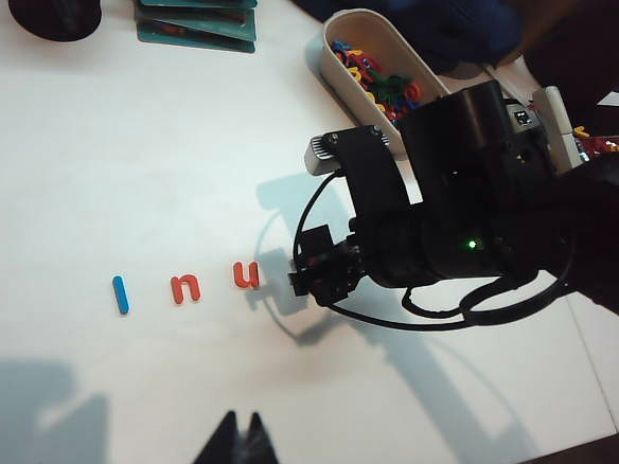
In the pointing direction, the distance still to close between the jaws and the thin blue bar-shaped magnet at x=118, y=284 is 26 cm.
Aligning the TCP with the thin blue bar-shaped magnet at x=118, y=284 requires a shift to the left.
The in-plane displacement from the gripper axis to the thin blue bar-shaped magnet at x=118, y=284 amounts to 13 cm left and 15 cm down.
